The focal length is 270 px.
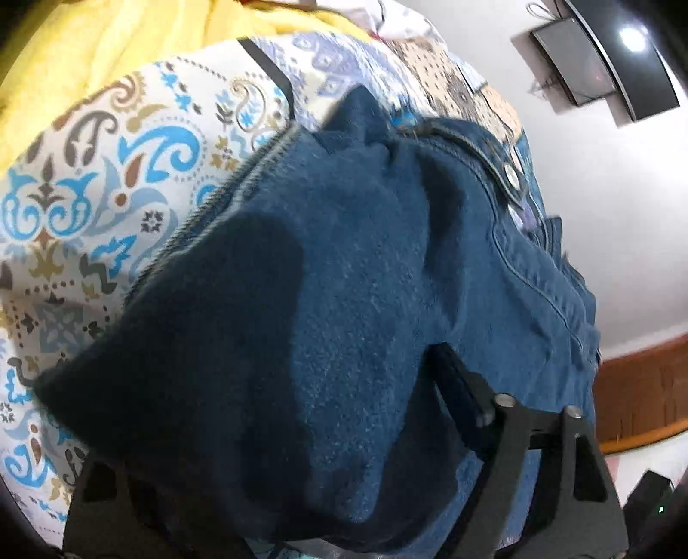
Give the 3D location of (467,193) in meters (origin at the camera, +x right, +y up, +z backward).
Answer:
(0.056, 0.039, -0.109)

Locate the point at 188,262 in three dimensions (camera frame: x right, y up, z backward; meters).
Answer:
(-0.043, 0.004, -0.063)

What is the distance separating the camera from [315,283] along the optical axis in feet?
0.246

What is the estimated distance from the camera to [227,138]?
3.16 inches

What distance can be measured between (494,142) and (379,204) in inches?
3.72

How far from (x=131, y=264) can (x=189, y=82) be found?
0.065m

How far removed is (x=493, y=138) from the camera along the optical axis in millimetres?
123

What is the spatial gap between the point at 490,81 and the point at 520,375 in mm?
1347

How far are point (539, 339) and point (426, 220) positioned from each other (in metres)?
0.135

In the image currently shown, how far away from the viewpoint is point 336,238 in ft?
0.265

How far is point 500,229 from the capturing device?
0.463 ft

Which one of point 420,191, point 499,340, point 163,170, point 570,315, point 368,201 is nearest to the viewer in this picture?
point 163,170

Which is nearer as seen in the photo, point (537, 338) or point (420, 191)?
point (420, 191)

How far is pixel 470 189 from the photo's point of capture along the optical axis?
11.0 cm

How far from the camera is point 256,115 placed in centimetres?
8.9

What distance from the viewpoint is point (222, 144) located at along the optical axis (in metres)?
0.080

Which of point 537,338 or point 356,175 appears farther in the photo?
point 537,338
